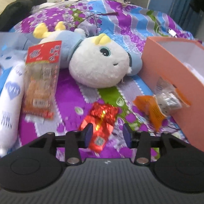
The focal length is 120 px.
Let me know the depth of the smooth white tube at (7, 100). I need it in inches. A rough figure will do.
7 inches

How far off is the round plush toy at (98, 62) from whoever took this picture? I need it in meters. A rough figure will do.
0.21 meters

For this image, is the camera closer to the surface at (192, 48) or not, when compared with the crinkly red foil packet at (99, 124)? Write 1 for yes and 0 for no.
0

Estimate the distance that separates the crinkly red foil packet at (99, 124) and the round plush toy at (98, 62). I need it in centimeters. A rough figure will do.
11 centimeters

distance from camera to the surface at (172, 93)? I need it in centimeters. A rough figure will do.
20 centimeters

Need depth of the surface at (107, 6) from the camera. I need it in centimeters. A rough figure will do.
42 centimeters

